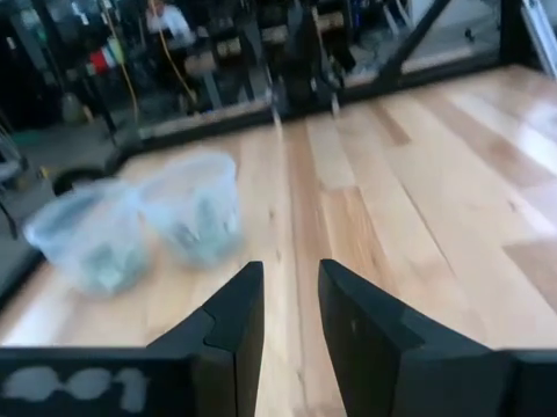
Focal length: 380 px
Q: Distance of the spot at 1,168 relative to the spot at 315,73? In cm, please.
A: 383.7 centimetres
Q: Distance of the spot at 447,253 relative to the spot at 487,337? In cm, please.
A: 8.3 centimetres
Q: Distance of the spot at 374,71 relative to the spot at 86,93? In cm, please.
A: 395.8 centimetres
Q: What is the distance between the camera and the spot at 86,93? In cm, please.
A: 387.8 centimetres
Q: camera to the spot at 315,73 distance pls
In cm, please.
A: 66.9 centimetres
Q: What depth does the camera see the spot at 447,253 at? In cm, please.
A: 30.9 centimetres
